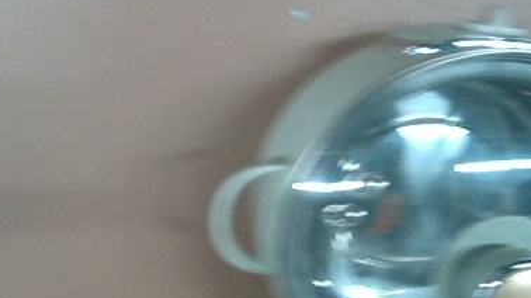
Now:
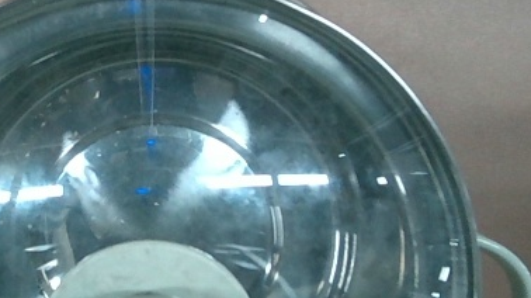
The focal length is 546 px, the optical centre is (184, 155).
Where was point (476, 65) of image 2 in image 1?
out of view
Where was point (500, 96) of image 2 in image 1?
out of view
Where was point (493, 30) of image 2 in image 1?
out of view
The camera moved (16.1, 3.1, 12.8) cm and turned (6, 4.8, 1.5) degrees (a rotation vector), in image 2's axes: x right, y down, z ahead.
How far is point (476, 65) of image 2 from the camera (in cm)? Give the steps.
In image 1: out of view, so can't triangulate
Estimated depth ~ 32.7 cm
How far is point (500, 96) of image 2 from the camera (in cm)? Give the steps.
In image 1: out of view, so can't triangulate
Estimated depth ~ 33.0 cm
